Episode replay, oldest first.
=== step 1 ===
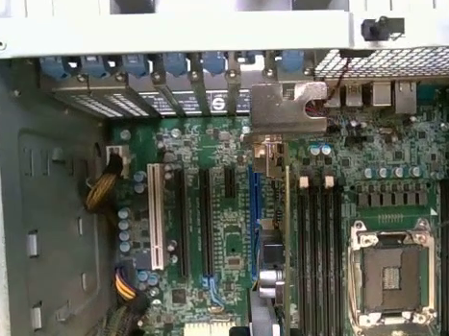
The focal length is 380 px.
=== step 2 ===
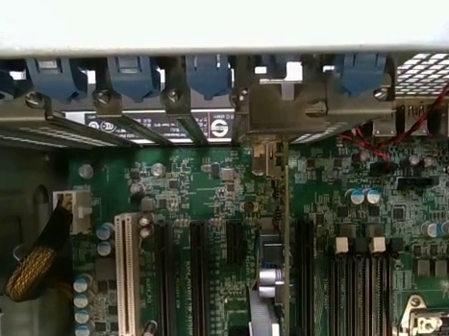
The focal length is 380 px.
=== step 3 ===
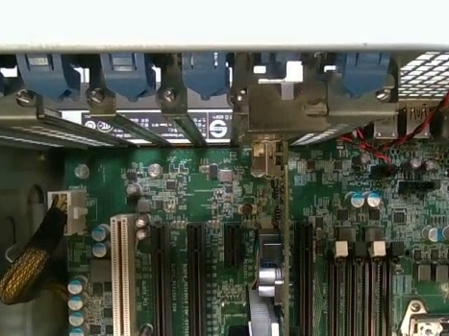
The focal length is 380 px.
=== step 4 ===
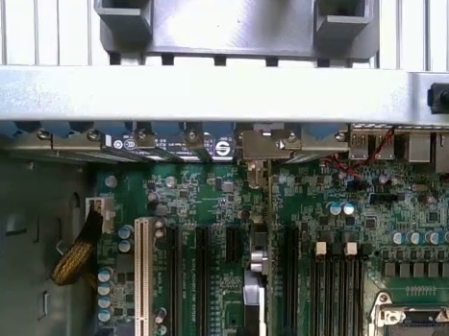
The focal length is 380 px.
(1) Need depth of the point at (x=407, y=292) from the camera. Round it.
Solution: Depth: 0.26 meters.
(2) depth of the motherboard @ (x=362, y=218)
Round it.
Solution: It's 0.26 meters away.
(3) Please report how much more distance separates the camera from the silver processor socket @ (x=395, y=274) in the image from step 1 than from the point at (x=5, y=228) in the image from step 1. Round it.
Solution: 0.14 meters more distance.
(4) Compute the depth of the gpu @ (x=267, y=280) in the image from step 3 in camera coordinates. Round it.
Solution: Roughly 0.13 meters from the viewpoint.
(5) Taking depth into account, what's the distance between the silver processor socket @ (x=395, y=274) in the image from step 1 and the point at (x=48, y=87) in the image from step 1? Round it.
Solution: It comes to 0.30 meters.
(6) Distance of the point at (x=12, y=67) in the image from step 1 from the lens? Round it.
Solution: Approximately 0.18 meters.
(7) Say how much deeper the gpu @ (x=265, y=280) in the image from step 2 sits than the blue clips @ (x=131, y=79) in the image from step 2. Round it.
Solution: Depth difference is 0.03 meters.
